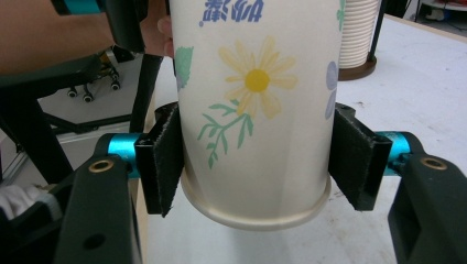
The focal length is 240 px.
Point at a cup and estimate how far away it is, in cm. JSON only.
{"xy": [256, 120], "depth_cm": 7.8}
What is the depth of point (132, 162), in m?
0.080
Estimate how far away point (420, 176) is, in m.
0.064
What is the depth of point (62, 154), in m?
0.465
